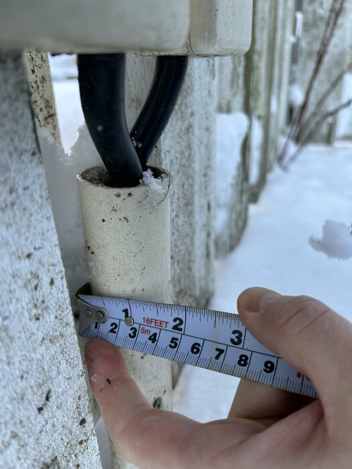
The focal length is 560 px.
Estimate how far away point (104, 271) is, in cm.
25.2
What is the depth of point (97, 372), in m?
0.26
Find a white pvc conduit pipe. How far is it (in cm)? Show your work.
Location: (131, 257)
Edge pixels: (101, 166), (125, 466)
Size in pixels = sqrt((125 - 101)^2 + (466 - 166)^2) = 301 px
Real size ≈ 13.3 cm
Distance = focal length * real size / size in pixels = 560 * 13.3 / 301 = 24.7 cm
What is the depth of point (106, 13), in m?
0.17
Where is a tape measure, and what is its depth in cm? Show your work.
Location: (186, 338)
Edge pixels: (78, 302), (311, 382)
Size in pixels = sqrt((311 - 78)^2 + (382 - 302)^2) = 246 px
Real size ≈ 11.3 cm
Distance = focal length * real size / size in pixels = 560 * 11.3 / 246 = 25.7 cm
